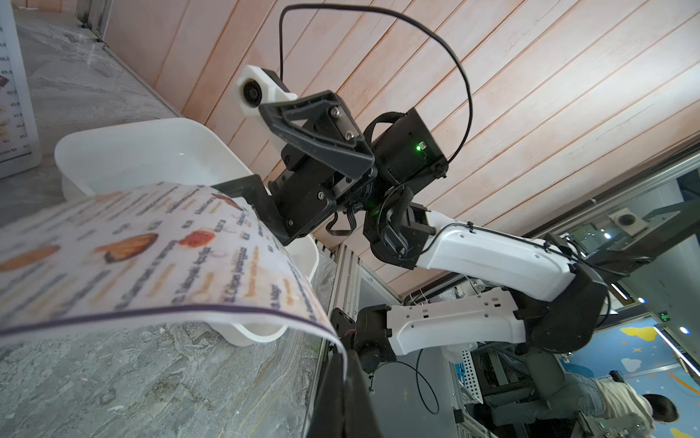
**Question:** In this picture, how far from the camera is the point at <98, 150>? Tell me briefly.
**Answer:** From the viewpoint of this photo, the point at <98, 150> is 30.7 centimetres away.

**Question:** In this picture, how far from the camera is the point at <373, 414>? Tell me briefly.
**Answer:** The distance from the camera to the point at <373, 414> is 6.6 centimetres.

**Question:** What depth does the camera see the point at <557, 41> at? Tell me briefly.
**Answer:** From where the picture was taken, the point at <557, 41> is about 45.3 centimetres away.

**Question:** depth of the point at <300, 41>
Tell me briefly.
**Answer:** The distance from the camera to the point at <300, 41> is 48.8 centimetres.

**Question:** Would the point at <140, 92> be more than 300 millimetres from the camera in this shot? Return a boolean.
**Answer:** true

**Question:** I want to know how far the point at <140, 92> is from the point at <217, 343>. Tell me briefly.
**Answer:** Measured in 3D, the distance from the point at <140, 92> to the point at <217, 343> is 48.2 centimetres.

